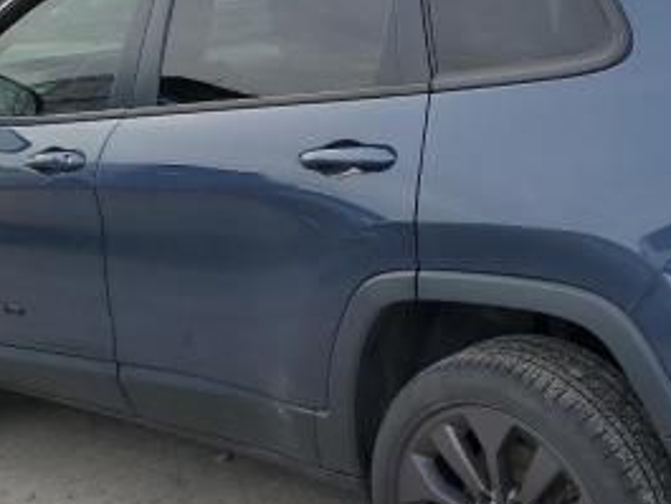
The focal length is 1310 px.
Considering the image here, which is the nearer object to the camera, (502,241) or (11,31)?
(502,241)

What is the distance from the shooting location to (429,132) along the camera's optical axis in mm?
2762

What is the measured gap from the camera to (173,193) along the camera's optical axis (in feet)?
10.9

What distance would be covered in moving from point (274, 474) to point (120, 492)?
1.58ft

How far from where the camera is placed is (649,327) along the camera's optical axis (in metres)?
2.41

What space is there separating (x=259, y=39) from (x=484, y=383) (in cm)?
107

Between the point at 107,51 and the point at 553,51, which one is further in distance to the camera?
the point at 107,51

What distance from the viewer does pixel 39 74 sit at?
3.91 metres

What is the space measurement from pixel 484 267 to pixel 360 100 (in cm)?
53

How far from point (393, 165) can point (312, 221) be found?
263 mm

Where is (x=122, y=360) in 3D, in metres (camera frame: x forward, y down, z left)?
(3.65, 0.30, 0.58)

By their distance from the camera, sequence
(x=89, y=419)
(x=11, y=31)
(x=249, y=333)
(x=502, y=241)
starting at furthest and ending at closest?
(x=89, y=419), (x=11, y=31), (x=249, y=333), (x=502, y=241)

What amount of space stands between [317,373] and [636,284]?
93 centimetres

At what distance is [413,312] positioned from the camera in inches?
116

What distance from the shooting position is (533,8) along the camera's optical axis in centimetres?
269

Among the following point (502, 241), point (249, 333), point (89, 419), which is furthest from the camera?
point (89, 419)

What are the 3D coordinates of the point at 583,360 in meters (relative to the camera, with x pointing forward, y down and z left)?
(2.66, 0.22, -0.51)

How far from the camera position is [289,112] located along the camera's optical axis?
3.07 meters

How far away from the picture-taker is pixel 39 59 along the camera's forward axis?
3.92m

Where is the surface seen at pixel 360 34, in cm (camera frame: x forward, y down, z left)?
(301, -50, -6)

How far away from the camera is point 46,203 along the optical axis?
12.3 ft

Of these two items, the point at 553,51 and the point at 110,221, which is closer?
the point at 553,51

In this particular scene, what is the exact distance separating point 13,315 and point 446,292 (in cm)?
173
